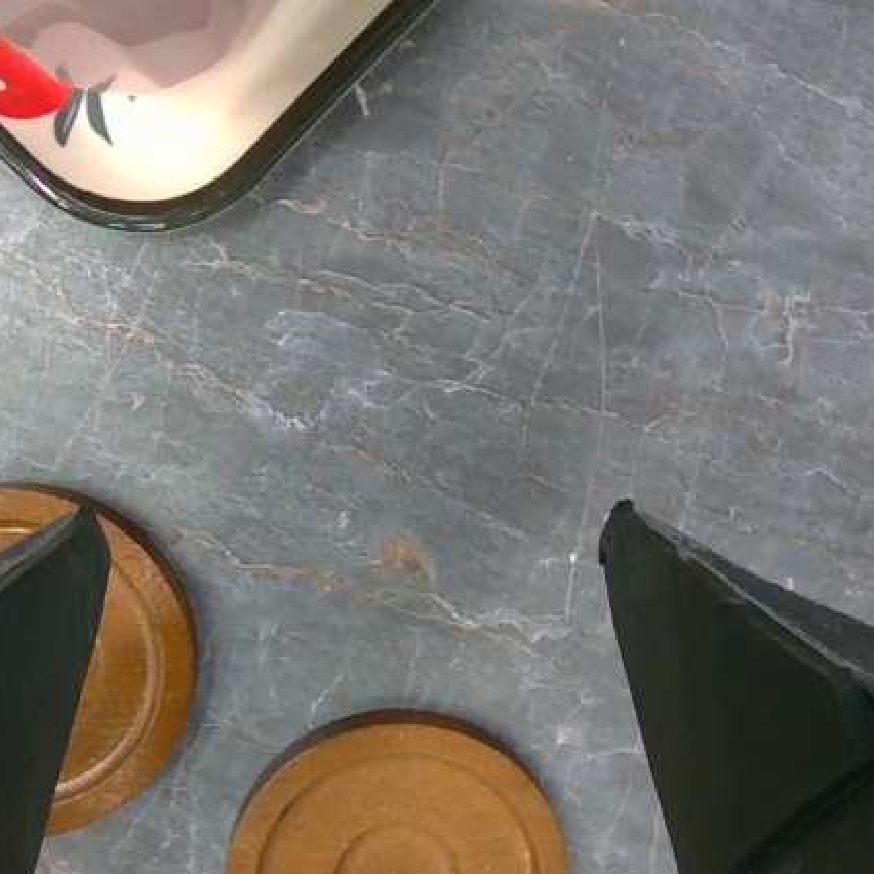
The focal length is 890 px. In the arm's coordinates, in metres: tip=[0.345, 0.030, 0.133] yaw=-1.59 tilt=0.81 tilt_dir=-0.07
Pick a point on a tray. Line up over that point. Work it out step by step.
Tray: pixel (177, 193)
Going straight down, the gripper lands at: (335, 451)
Offset right in the picture ≈ -0.045 m
Offset up in the picture ≈ 0.076 m
Picture right, in the arm's axes = (cos(yaw), sin(yaw)) = (cos(-1.59), sin(-1.59)) = (-0.019, -1.000)
Picture up, in the arm's axes = (-sin(yaw), cos(yaw)) = (1.000, -0.019)
Move = offset right × picture right + offset up × picture up = -0.045 × (-0.019, -1.000) + 0.076 × (1.000, -0.019) = (0.077, 0.044) m
New position = tip + move = (0.345, 0.030) + (0.077, 0.044) = (0.422, 0.074) m
Distance to move = √(0.077² + 0.044²) = 0.089 m
Already lined up (within 0.02 m)? 0.089 ≥ 0.02, so no
